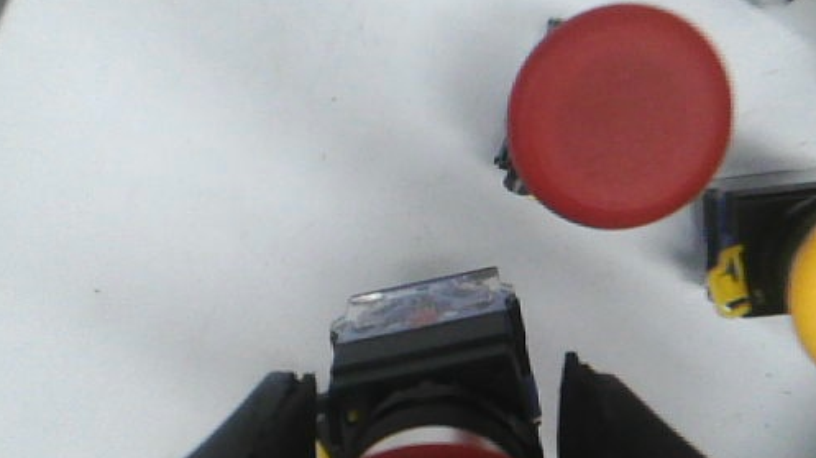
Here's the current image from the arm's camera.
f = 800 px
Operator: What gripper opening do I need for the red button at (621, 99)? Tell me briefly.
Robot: Somewhere near 0.038 m.
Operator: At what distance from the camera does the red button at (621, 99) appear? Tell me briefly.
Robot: I'd say 0.137 m.
